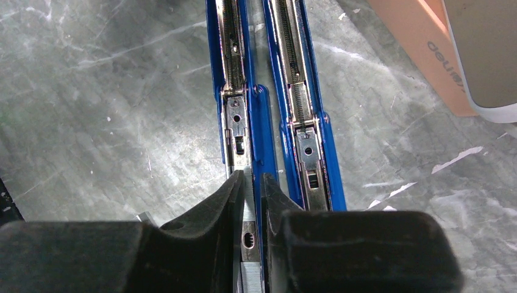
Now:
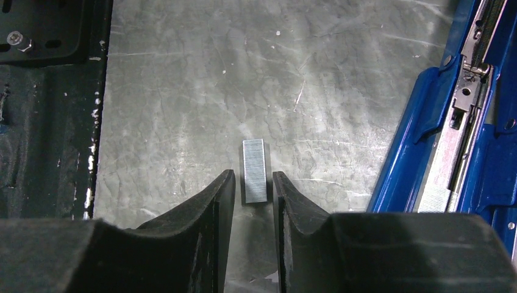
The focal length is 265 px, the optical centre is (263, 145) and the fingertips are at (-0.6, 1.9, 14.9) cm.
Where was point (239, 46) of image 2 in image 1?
[89, 145]
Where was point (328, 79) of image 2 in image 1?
[161, 138]
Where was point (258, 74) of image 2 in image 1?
[114, 161]
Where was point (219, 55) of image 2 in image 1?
[81, 160]
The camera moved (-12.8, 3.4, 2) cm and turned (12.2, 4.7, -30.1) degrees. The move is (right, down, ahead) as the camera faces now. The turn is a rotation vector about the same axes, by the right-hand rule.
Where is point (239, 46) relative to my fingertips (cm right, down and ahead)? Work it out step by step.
Match in image 1: (89, 145)
Lens distortion: small
Corrected for the turn = (89, 145) rotated by (-12.2, -4.7, 30.1) degrees = (70, 103)
Parallax in x = 70 - 239 = -169 px
Pixels from centre = 70 - 263 = -193 px
Depth = (focal length * move right - pixels from centre * move ahead) / parallax = (265 * (-12.8) - (-193) * 2) / (-169) = (-3392 - (-386)) / (-169) = -3006 / (-169) = 17.8 cm
Right of the camera = (x - centre x) * depth / focal length = (239 - 263) * 17.8 / 265 = -1.6 cm
Down from the camera = (y - centre y) * depth / focal length = (46 - 145) * 17.8 / 265 = -6.6 cm
Offset = (right, down, depth) - fingertips = (-1.6, -6.6, 17.8) - (-0.6, 1.9, 14.9) = (-1.0, -8.5, 2.9) cm
Between the fingers? no
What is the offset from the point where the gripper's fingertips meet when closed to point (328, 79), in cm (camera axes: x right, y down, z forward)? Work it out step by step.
Match in image 1: (161, 138)
Lens distortion: small
Corrected for the turn = (161, 138) rotated by (-12.2, -4.7, 30.1) degrees = (140, 135)
Parallax in x = 140 - 328 = -188 px
Pixels from centre = 140 - 263 = -123 px
Depth = (focal length * move right - pixels from centre * move ahead) / parallax = (265 * (-12.8) - (-123) * 2) / (-188) = (-3392 - (-246)) / (-188) = -3146 / (-188) = 16.7 cm
Right of the camera = (x - centre x) * depth / focal length = (328 - 263) * 16.7 / 265 = 4.1 cm
Down from the camera = (y - centre y) * depth / focal length = (79 - 145) * 16.7 / 265 = -4.2 cm
Offset = (right, down, depth) - fingertips = (4.1, -4.2, 16.7) - (-0.6, 1.9, 14.9) = (4.7, -6.1, 1.8) cm
Between the fingers? no
